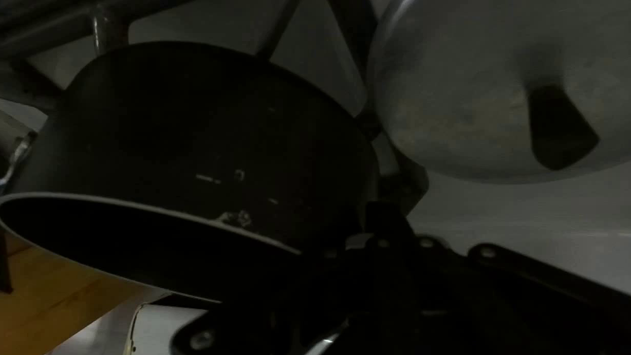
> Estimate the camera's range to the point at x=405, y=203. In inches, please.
It's about 12.0 in away.
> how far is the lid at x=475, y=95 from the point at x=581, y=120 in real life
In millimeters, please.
It comes to 44 mm.
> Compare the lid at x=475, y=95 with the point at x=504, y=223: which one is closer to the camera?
The lid at x=475, y=95 is closer.
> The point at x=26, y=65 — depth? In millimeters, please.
About 265 mm from the camera.
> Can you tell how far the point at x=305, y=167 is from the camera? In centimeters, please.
The depth is 13.7 cm.
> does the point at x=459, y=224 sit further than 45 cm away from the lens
no
